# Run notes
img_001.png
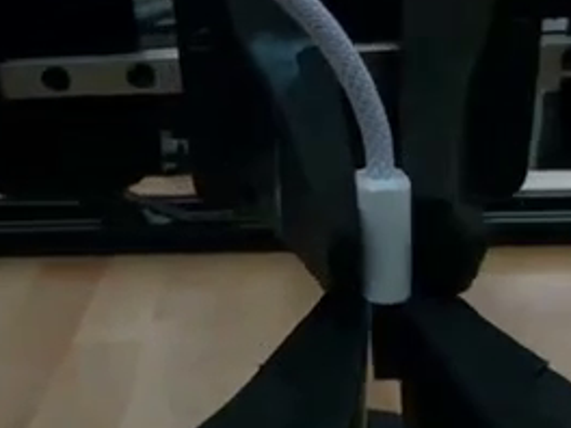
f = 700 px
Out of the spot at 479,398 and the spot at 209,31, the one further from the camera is the spot at 209,31.
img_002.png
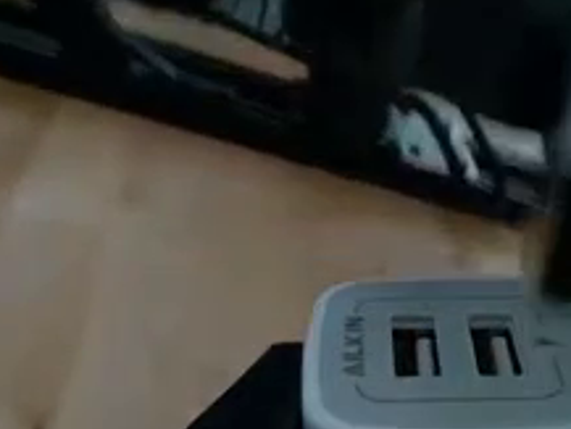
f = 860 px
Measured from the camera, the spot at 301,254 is 40.7 centimetres away.
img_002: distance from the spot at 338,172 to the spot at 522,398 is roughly 41.3 centimetres
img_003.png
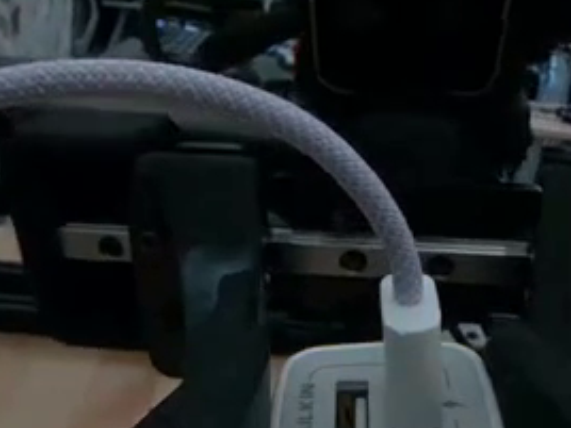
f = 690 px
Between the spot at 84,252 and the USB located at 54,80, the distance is 11.0 centimetres.
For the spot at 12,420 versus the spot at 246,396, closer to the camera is the spot at 246,396.
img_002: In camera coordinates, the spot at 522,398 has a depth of 8.1 centimetres.
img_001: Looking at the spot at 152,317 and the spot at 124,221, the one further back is the spot at 124,221.
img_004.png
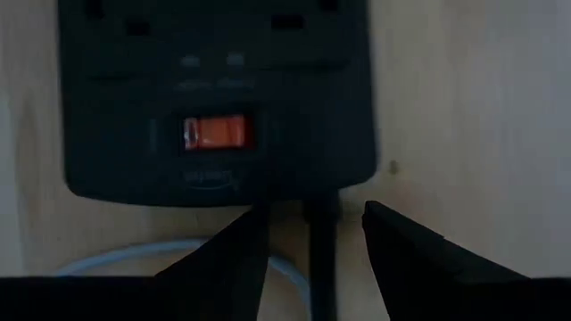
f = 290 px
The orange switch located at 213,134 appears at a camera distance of 8.6 centimetres.
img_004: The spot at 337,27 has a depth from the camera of 8.7 centimetres.
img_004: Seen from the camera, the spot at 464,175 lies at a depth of 11.2 centimetres.
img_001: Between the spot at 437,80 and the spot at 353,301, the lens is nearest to the spot at 353,301.
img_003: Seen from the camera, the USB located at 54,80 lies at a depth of 7.5 centimetres.
